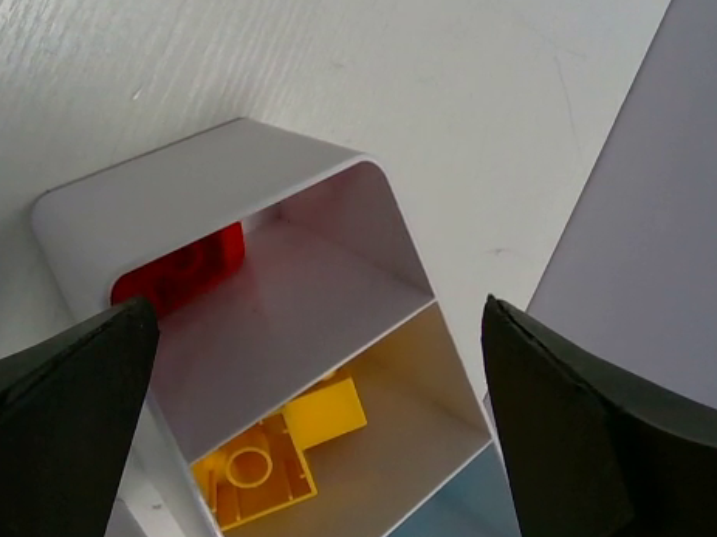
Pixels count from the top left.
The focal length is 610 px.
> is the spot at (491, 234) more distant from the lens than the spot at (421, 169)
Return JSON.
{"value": true}
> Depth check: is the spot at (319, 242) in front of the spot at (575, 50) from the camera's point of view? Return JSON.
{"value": true}
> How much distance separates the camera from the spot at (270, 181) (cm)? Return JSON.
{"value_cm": 17.4}
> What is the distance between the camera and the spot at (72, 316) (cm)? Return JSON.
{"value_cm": 21.4}
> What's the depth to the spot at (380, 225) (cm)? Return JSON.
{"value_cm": 20.1}
